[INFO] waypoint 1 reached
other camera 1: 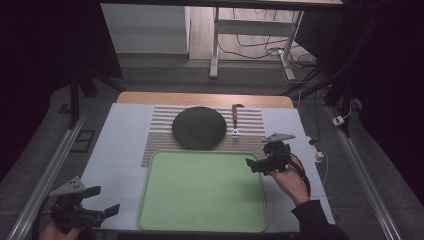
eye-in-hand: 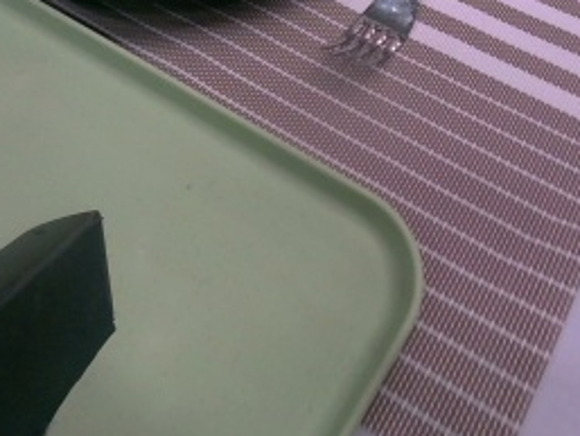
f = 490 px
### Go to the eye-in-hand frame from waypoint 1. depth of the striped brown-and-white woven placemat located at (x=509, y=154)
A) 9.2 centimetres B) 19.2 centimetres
B

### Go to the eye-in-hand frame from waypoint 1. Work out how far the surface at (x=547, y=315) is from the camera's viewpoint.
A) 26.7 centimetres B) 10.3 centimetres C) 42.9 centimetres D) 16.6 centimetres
D

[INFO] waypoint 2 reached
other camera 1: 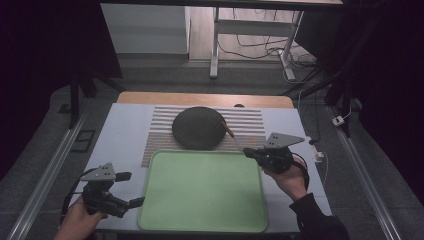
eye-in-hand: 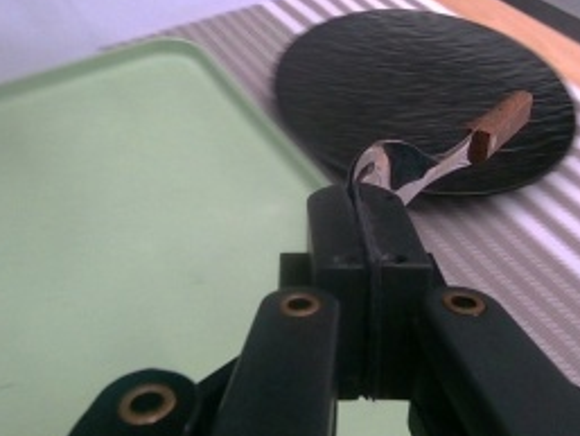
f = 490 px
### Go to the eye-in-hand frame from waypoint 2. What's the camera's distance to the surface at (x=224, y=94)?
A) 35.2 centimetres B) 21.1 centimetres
A

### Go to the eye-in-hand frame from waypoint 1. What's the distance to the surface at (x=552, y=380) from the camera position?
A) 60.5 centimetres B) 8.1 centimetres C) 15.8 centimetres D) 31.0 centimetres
C

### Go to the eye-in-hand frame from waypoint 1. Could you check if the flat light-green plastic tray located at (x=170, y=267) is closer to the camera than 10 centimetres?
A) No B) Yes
A

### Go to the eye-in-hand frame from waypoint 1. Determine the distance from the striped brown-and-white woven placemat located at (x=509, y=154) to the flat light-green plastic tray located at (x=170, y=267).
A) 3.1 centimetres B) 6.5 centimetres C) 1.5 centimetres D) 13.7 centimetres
D

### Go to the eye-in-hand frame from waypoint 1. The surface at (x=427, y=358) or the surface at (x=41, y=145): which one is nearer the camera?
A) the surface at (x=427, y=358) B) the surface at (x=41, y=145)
A

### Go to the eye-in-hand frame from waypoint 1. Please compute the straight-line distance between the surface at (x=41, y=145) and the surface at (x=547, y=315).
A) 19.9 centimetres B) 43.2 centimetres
A

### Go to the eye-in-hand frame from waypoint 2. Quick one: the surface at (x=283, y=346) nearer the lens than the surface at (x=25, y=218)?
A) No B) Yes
B

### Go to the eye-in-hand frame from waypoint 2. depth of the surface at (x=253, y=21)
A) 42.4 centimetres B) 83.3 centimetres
A

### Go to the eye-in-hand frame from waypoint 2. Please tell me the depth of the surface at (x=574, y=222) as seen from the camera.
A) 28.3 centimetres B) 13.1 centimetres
A

